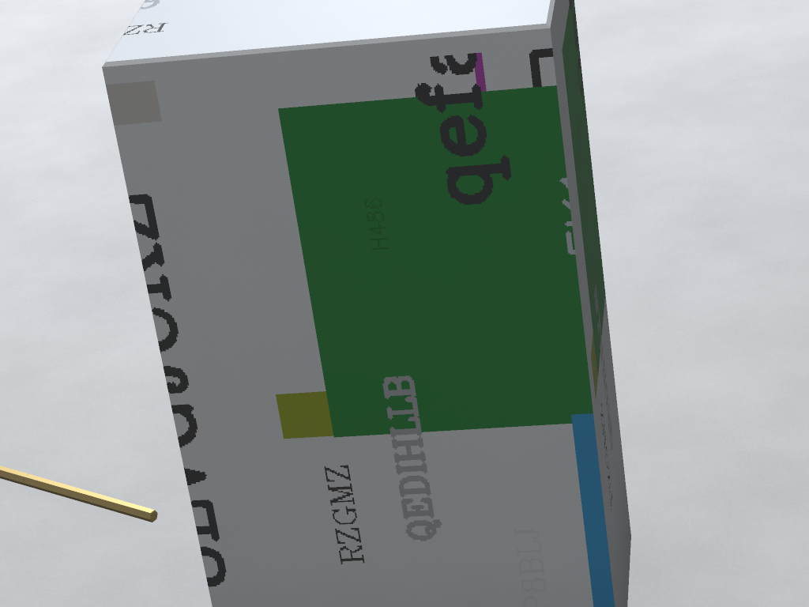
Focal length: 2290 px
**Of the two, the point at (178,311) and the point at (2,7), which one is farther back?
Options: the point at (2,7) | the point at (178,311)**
the point at (2,7)

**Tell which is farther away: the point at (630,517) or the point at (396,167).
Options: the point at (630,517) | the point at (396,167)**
the point at (630,517)

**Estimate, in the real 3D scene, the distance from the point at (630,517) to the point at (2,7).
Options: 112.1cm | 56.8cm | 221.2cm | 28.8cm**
56.8cm

